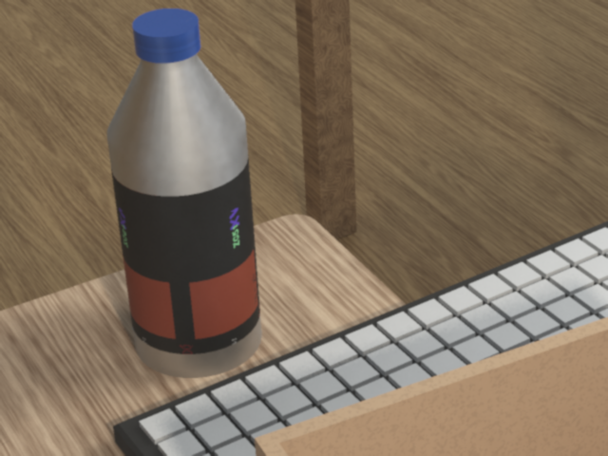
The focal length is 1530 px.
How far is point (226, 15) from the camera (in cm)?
296.5
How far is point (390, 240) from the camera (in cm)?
228.2
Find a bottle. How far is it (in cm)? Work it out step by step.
Position in the image: (184, 206)
Endpoints: (166, 8), (197, 377)
Size in the image = √((197 - 166)² + (377 - 8)²) = 370 px
Physical size ≈ 18.5 cm
Depth = focal length · physical size / size in the image = 1530 · 18.5 / 370 = 76.5 cm
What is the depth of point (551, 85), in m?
2.67
